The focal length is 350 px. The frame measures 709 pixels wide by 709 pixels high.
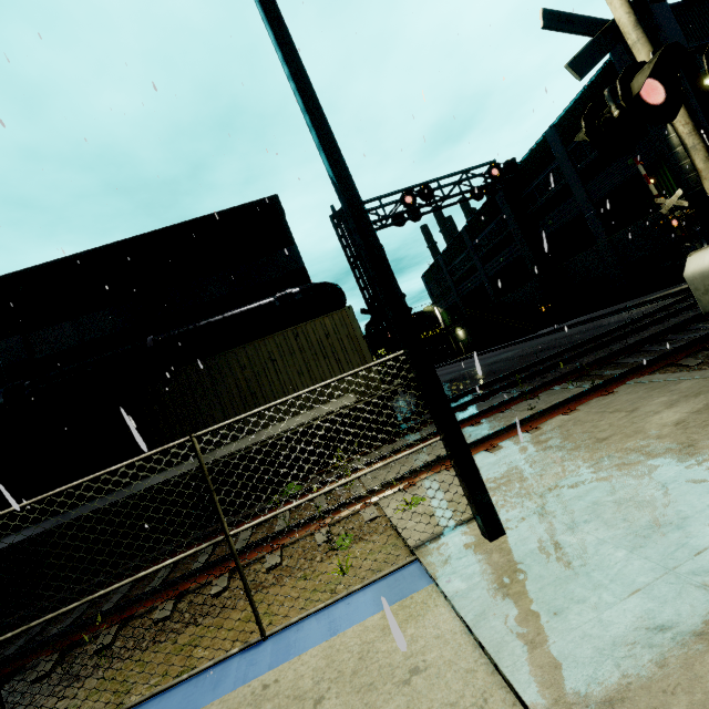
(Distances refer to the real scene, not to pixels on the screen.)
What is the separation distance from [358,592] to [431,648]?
1.22m

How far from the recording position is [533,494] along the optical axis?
12.7 ft

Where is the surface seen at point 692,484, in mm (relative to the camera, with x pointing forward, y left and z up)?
(2961, -2827, -1087)

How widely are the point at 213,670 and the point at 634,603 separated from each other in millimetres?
3514

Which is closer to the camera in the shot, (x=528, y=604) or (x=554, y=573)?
(x=528, y=604)

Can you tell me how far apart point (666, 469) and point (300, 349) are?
823 centimetres

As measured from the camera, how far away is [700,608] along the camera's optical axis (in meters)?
1.92

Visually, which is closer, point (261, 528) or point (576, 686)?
point (576, 686)

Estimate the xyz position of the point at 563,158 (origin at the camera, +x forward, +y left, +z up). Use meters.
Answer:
(27.83, -16.39, 15.35)

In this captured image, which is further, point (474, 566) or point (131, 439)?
point (131, 439)

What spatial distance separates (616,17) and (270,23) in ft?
13.3

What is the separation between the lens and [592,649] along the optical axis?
1.94m

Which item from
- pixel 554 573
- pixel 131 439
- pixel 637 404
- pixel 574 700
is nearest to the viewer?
pixel 574 700

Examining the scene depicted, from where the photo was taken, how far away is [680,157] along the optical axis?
19.9 meters

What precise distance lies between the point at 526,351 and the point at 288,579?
22590 mm

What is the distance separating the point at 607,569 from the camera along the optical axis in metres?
2.44

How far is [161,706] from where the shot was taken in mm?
3094

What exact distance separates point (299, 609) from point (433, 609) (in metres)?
1.41

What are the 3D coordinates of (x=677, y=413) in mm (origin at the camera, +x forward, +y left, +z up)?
(4406, -4014, -737)

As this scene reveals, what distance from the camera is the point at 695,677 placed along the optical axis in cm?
163

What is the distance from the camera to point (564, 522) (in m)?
3.17

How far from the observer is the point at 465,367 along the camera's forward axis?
32406 mm

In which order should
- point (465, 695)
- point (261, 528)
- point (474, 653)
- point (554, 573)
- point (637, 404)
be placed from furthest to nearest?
1. point (261, 528)
2. point (637, 404)
3. point (554, 573)
4. point (474, 653)
5. point (465, 695)
